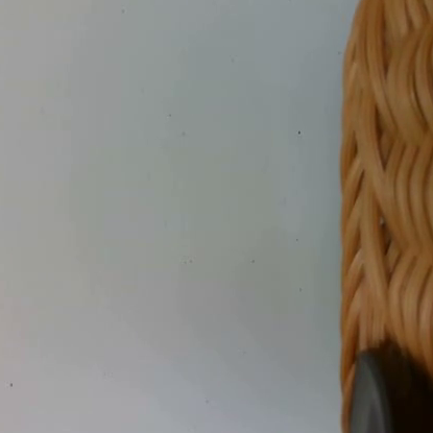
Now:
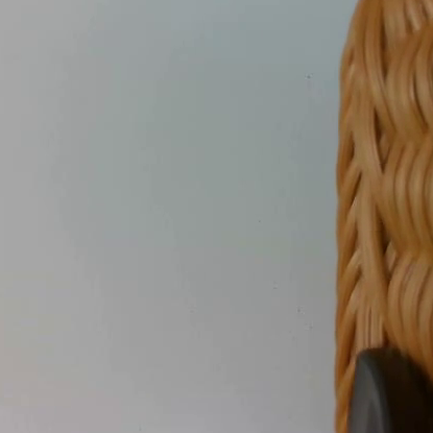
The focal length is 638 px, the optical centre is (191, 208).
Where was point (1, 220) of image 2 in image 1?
out of view
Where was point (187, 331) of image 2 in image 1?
[43, 138]
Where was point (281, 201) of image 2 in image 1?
out of view
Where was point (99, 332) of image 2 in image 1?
out of view
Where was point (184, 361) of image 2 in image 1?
[41, 171]
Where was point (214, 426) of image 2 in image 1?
[80, 237]
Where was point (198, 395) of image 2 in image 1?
[61, 207]
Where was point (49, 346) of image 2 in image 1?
out of view
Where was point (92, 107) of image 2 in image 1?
out of view
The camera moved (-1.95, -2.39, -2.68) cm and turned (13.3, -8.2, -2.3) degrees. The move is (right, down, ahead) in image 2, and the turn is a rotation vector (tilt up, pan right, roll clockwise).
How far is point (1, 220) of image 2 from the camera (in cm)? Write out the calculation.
In image 1: out of view, so can't triangulate
Depth ≈ 26.3 cm
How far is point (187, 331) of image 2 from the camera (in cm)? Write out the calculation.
In image 1: (43, 138)
Lens distortion: small
Corrected for the turn = (43, 138) rotated by (-13.3, 8.2, 2.3) degrees = (137, 283)
Shift in x = 137 - 187 = -50 px
Pixels from centre = 137 - 191 = -54 px
Depth = (focal length * move right - pixels from centre * move ahead) / shift = (638 * (-1.95) - (-54) * (-2.68)) / (-50) = (-1244.1 - 144.72) / (-50) = -1388.82 / (-50) = 27.8 cm
